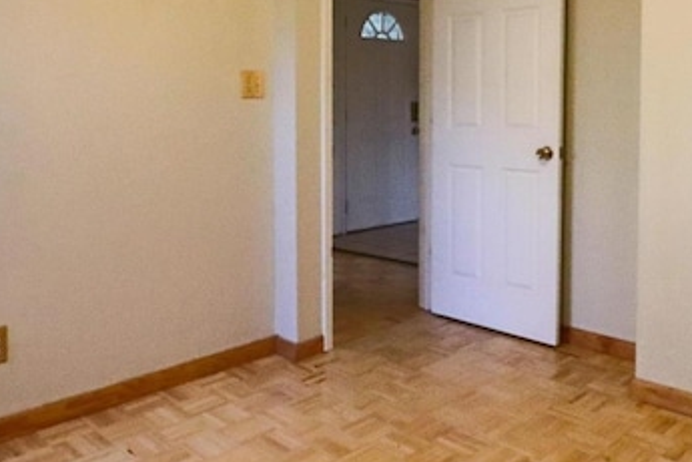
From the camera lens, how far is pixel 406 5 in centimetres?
632

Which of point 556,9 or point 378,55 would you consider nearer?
point 556,9

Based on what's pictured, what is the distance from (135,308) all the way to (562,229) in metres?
1.90

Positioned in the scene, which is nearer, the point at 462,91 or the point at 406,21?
the point at 462,91

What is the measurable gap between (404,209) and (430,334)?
3.06 metres

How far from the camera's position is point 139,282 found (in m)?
2.87

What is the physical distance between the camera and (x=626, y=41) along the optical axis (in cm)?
306

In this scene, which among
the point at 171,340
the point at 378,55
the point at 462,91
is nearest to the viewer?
the point at 171,340

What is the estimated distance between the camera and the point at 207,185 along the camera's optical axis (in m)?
3.02

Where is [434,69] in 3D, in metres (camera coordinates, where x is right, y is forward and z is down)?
(0.45, 3.67, -0.82)

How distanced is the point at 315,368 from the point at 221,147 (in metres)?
1.01

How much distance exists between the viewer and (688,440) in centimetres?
247

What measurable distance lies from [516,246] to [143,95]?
5.91 ft

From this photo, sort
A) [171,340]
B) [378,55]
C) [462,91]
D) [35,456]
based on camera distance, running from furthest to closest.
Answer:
[378,55] → [462,91] → [171,340] → [35,456]

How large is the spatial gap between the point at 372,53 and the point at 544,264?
331cm

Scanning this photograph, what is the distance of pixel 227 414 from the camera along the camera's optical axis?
2750 millimetres

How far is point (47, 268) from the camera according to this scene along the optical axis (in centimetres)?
261

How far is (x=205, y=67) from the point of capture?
2.95m

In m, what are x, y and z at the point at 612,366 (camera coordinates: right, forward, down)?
(1.14, 3.15, 0.57)

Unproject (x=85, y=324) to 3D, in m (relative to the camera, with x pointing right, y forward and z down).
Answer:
(-0.94, 2.74, 0.33)

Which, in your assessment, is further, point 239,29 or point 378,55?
point 378,55

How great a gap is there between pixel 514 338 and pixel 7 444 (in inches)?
84.9

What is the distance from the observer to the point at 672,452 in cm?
239
